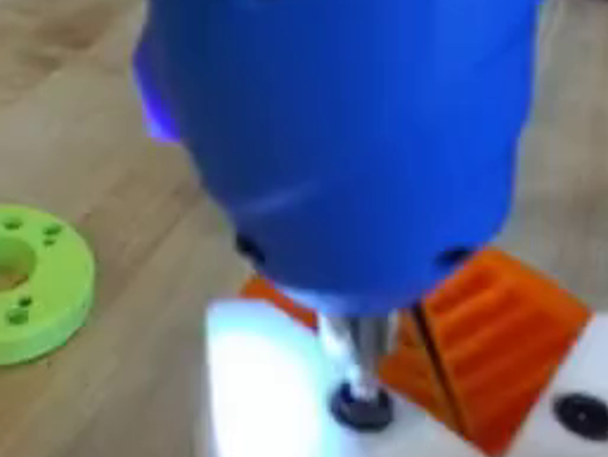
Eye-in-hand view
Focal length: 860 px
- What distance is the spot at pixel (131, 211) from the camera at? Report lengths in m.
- Approximately 0.440 m.
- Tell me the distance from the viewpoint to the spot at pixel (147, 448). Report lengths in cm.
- Approximately 33.2 cm.
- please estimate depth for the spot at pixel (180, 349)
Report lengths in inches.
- Approximately 14.7 in.
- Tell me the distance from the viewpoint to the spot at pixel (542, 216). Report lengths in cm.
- Approximately 50.0 cm.
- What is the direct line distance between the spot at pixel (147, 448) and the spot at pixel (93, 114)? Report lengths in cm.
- Approximately 23.7 cm.
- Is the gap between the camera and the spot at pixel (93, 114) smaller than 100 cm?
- Yes.
